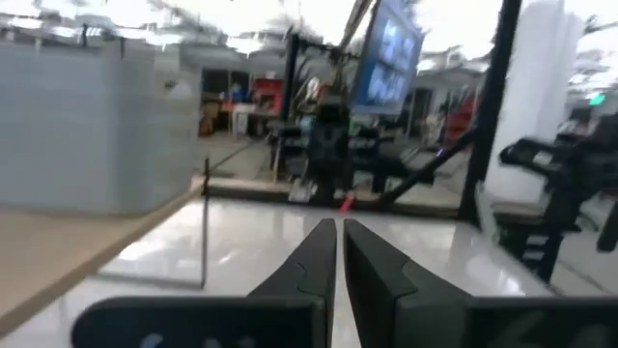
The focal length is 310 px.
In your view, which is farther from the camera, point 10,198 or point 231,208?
point 231,208

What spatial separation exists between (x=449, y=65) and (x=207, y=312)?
12.970 feet

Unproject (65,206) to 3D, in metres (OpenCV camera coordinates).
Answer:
(-0.209, 0.025, 0.263)

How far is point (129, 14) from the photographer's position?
3.88 meters

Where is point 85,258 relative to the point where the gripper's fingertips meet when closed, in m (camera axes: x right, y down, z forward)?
(-0.159, 0.035, 0.094)

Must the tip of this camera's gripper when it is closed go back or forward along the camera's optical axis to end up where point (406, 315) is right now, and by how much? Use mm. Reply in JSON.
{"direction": "back", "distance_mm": 56}

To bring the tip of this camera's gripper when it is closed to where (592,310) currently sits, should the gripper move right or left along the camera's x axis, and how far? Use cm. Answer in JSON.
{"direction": "right", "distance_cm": 2.2}

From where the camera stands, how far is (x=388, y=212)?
75.2cm

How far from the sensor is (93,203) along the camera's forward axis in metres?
0.26

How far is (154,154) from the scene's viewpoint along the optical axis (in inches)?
10.53

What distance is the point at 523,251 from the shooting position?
77.8cm

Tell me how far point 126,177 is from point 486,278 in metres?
0.53

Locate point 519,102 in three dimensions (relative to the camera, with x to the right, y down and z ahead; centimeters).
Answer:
(186.7, -66.5, 278.9)

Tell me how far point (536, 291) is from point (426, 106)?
11.106 ft

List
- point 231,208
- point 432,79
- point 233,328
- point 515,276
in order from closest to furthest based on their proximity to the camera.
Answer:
point 233,328
point 515,276
point 231,208
point 432,79

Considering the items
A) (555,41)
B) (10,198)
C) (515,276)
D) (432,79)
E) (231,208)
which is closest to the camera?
(10,198)

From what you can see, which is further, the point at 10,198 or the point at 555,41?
the point at 555,41

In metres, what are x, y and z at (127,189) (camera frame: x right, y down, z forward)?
(-0.154, 0.011, 0.261)

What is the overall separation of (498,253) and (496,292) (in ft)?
0.46

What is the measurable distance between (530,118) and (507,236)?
2616 millimetres

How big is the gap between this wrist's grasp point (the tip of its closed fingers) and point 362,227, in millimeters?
14

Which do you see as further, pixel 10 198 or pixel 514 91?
pixel 514 91

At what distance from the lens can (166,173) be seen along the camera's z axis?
0.981 feet

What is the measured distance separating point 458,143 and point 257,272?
0.58 meters

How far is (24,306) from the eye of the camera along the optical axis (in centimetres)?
16.0

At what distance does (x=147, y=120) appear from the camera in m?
0.25

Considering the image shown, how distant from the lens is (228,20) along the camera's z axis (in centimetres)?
384.5
